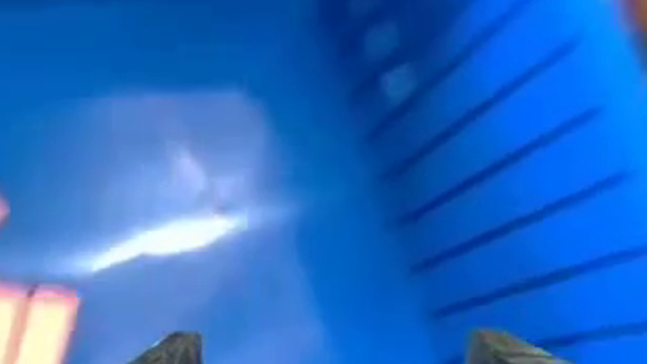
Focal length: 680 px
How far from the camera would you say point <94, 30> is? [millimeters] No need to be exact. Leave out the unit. 417
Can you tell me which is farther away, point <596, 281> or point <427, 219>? point <427, 219>
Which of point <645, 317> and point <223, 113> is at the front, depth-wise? point <645, 317>
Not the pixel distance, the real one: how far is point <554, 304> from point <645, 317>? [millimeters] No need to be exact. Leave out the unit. 50
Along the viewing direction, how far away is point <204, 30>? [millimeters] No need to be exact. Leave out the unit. 444
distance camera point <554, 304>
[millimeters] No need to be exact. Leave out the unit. 337
